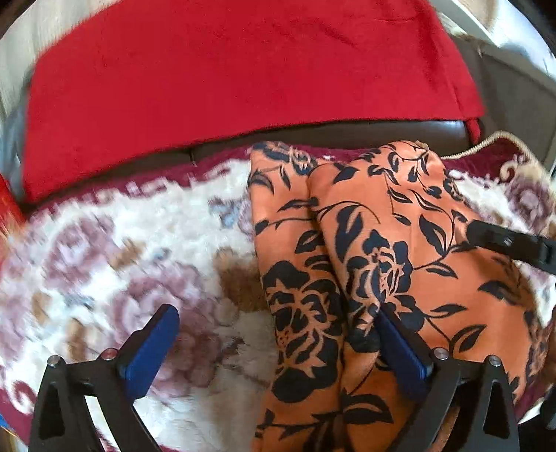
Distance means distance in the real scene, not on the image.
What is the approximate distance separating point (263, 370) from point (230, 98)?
36.4cm

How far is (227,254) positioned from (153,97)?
31.1 centimetres

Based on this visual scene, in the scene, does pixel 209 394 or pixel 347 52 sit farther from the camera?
pixel 347 52

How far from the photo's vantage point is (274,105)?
1.073 feet

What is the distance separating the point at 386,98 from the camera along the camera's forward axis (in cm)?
32.2

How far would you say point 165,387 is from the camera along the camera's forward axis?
0.399 feet

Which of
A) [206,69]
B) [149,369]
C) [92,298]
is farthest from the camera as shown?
[206,69]

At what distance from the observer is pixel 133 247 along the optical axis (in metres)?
0.200

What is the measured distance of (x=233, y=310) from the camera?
17.4 centimetres

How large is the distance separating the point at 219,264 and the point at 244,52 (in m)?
0.333

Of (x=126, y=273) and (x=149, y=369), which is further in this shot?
(x=126, y=273)

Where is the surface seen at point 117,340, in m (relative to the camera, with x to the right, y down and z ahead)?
(-0.135, 0.095, 0.136)

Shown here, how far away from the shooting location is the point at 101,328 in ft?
0.450

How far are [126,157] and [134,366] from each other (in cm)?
39.5

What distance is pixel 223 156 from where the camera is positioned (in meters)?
0.325

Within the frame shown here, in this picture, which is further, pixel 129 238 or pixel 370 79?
pixel 370 79

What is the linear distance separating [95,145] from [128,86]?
130mm

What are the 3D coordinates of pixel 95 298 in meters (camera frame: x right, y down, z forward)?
(-0.172, 0.066, 0.154)

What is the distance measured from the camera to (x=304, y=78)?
1.014 ft

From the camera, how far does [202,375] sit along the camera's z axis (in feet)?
0.442

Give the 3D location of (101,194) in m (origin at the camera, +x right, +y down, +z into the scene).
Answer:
(-0.257, -0.051, 0.254)

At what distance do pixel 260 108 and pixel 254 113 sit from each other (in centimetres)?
1.2

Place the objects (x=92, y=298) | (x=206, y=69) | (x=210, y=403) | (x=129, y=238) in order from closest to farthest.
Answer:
(x=210, y=403), (x=92, y=298), (x=129, y=238), (x=206, y=69)
